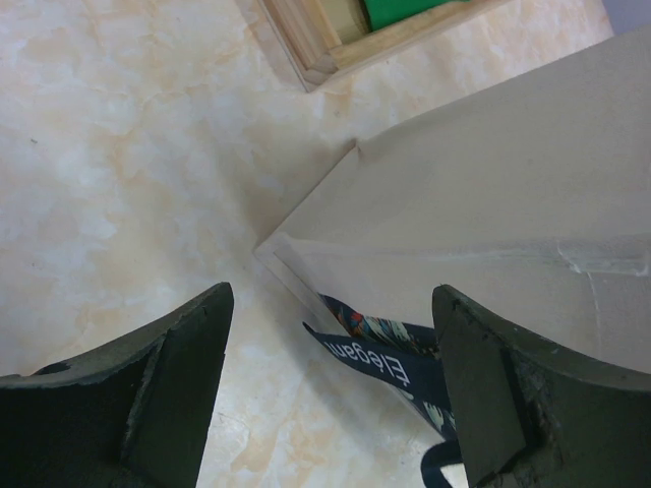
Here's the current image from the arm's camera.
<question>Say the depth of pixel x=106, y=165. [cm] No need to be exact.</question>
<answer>Around 27 centimeters.</answer>
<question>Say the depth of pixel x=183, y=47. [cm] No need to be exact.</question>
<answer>Around 30 centimeters.</answer>
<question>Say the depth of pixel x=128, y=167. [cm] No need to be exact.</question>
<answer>Around 28 centimeters.</answer>
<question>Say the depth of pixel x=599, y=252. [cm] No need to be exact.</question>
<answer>Around 11 centimeters.</answer>
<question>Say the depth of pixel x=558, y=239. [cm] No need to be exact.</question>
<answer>Around 12 centimeters.</answer>
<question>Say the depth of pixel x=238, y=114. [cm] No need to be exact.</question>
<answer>Around 32 centimeters.</answer>
